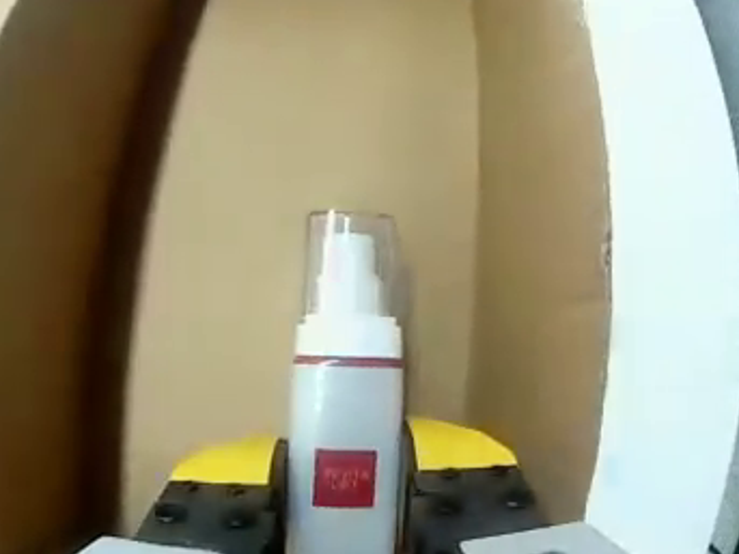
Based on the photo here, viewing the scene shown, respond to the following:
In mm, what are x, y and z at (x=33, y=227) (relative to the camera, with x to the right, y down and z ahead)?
(-101, -13, 111)

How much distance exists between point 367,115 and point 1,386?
0.165 m

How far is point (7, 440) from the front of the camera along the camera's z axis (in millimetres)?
100

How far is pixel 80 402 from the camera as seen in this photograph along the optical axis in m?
0.145

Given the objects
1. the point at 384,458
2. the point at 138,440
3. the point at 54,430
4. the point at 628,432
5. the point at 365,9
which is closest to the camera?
the point at 628,432

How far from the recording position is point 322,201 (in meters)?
0.170

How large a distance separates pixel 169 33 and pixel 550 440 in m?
0.213

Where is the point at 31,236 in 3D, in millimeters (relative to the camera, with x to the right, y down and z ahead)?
(-102, -10, 110)

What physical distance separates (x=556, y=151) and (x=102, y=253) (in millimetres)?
161

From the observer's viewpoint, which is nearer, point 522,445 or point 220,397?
point 522,445

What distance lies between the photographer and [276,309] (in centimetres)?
16.4

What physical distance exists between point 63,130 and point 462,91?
158 millimetres

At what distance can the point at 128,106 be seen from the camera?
0.512 feet

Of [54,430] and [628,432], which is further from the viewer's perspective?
[54,430]

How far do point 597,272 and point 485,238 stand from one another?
0.079m

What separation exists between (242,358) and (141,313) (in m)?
0.043

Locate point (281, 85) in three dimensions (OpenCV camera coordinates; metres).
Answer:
(-0.036, -0.079, 0.174)

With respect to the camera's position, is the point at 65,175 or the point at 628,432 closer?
the point at 628,432

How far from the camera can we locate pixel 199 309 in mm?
161

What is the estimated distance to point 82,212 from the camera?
138mm

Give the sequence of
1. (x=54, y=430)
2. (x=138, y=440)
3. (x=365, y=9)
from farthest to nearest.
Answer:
(x=365, y=9) → (x=138, y=440) → (x=54, y=430)

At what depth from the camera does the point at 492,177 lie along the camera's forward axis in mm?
162

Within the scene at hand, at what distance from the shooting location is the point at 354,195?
0.172m
